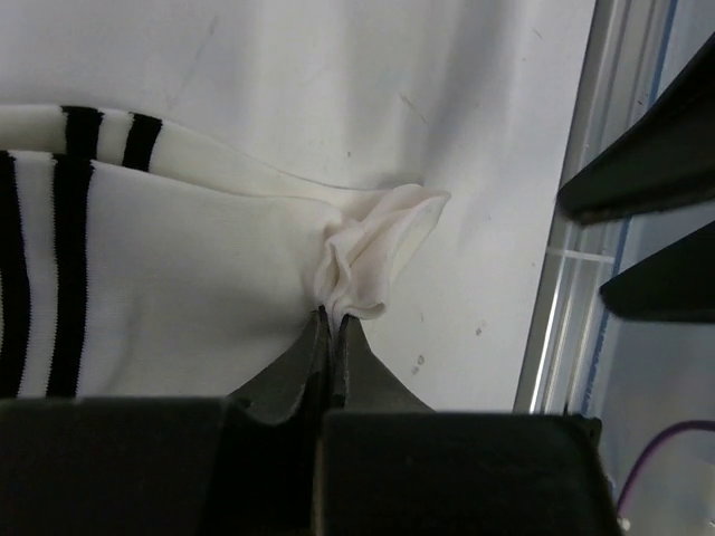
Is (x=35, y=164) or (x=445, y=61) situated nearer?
(x=35, y=164)

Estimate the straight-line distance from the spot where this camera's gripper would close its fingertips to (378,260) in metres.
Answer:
0.026

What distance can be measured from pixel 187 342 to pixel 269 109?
0.074 metres

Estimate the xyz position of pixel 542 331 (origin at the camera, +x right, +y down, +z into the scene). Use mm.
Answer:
(107, 34, 249)

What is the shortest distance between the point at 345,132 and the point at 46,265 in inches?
3.79

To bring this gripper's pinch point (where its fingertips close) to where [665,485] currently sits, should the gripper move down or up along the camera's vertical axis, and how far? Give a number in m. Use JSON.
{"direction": "down", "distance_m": 0.202}

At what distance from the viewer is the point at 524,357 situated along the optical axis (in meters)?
0.245

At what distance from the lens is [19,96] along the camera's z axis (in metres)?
0.097

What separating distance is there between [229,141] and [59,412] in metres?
0.106

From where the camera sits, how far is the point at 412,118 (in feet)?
0.546

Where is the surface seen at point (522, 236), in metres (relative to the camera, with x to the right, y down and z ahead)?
(0.085, -0.018, 0.222)

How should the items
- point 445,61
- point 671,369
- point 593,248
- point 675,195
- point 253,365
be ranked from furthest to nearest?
1. point 671,369
2. point 593,248
3. point 445,61
4. point 253,365
5. point 675,195

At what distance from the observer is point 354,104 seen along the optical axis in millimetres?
150

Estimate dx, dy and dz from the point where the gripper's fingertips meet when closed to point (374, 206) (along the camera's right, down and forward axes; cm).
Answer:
(1.3, -4.1, 0.9)

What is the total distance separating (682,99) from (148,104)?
0.135 m

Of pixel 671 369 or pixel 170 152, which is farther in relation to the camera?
pixel 671 369

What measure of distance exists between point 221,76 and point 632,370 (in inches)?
13.91

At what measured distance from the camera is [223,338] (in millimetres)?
135

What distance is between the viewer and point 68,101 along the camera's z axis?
10.3cm

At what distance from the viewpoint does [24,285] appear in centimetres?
10.3

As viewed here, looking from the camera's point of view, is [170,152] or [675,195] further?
[170,152]

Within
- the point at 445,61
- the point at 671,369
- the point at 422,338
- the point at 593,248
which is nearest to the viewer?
the point at 445,61

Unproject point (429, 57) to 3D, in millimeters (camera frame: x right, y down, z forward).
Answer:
(28, -82, 166)

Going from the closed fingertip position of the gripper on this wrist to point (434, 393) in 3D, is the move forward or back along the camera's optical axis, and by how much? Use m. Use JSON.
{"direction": "forward", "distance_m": 0.053}

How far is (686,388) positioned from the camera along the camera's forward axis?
1.395ft

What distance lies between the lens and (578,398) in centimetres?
28.6
